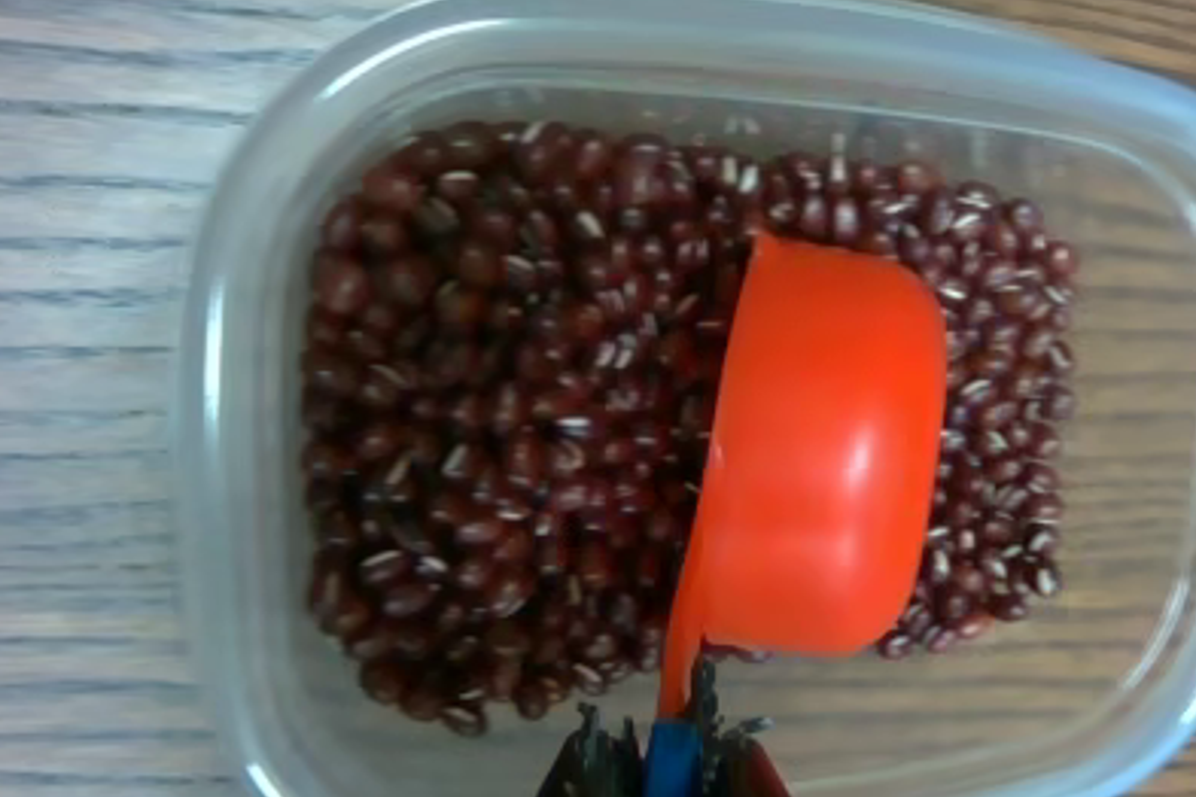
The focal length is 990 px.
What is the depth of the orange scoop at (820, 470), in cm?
14.2
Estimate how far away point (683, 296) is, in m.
0.156
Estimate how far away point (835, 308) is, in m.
0.137
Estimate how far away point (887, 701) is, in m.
0.231
